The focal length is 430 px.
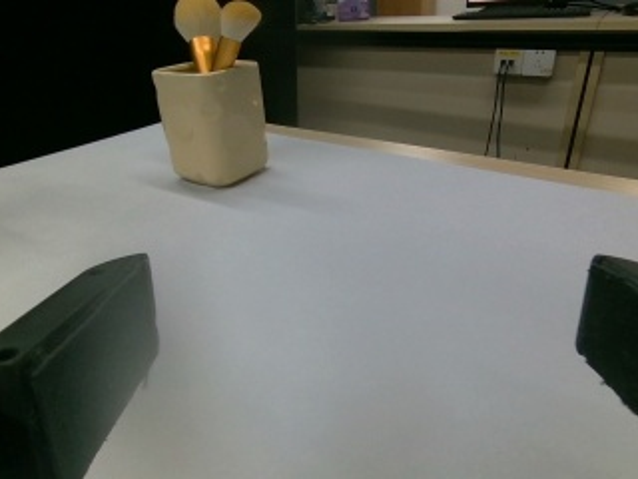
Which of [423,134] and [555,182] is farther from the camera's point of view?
[423,134]

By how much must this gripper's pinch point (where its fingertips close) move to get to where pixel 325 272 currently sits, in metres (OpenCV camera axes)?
(-0.006, 0.016, 0.178)

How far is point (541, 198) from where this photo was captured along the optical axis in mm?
370

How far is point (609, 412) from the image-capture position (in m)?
0.183

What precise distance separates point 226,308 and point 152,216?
0.163m

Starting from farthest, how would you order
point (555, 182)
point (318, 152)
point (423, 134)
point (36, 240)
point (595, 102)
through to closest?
point (423, 134) > point (595, 102) > point (318, 152) > point (555, 182) > point (36, 240)

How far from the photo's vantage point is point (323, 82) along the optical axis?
168.6 cm

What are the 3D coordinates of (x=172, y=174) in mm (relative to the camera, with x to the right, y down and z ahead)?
(-160, -71, 475)

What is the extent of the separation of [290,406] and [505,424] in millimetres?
93

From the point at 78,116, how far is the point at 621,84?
54.30 inches

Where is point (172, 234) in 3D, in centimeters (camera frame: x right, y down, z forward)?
(-11.8, -0.4, 35.1)

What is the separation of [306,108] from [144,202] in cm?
146.5

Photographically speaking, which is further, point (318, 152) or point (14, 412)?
point (318, 152)

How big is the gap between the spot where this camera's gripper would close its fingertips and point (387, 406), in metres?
0.108

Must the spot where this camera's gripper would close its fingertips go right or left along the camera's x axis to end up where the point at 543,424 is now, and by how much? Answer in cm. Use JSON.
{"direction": "right", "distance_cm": 8.4}

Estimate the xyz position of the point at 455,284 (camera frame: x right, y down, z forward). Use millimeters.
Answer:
(86, 28, 270)

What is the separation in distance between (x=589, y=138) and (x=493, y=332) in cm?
133.5

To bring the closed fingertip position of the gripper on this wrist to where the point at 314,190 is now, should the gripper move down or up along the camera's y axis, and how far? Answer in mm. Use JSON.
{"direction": "up", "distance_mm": 53}

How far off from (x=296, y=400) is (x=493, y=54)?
141.1 cm

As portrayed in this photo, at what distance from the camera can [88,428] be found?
69 mm

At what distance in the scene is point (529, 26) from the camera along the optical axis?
3.359ft

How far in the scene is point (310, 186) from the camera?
0.423 meters

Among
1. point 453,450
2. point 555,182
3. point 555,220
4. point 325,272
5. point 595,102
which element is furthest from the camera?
point 595,102

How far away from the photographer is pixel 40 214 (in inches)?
15.73

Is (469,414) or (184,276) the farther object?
(184,276)

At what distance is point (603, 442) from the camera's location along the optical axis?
6.73 inches

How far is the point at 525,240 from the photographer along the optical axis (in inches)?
12.22
